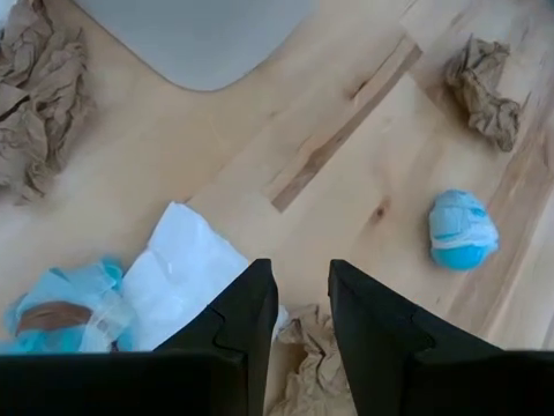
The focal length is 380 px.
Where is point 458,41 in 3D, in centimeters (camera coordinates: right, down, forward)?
(15.8, -14.5, 32.7)

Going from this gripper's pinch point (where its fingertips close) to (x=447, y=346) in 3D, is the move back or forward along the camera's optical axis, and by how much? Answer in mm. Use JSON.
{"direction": "back", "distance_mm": 50}

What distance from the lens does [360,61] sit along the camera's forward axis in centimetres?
27.5

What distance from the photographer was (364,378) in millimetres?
78

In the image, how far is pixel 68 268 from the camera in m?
0.173

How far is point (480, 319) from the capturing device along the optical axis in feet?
0.886

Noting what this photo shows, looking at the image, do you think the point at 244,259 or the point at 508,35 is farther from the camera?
the point at 508,35

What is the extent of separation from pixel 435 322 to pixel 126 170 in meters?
0.169

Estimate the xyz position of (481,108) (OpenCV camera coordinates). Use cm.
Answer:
(15.6, -7.6, 28.7)

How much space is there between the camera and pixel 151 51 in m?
0.212

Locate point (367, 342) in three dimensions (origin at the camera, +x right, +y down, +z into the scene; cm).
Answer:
(1.8, 2.7, 7.5)

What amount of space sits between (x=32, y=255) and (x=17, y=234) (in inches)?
0.48

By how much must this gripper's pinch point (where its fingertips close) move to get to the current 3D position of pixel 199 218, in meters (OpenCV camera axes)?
(-0.049, -0.014, 0.088)

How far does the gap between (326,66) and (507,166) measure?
0.596ft

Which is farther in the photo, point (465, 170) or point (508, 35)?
point (508, 35)

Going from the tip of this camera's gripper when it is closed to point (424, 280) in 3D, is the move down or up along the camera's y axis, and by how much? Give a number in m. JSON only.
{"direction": "down", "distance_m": 0.029}

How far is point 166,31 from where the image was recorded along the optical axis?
8.58 inches

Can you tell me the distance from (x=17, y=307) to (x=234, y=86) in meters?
0.162

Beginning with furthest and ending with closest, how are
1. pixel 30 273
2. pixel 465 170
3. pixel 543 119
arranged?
pixel 543 119 → pixel 465 170 → pixel 30 273

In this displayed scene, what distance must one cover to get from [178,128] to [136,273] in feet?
0.274

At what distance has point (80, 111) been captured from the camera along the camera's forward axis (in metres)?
0.181

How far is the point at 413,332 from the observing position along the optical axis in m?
0.064

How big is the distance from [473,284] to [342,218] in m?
0.119

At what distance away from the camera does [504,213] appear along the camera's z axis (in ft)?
0.999

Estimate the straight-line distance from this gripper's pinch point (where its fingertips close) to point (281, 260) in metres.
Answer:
0.108

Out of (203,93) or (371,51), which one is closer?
(203,93)

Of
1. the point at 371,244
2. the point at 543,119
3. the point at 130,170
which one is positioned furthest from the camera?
the point at 543,119
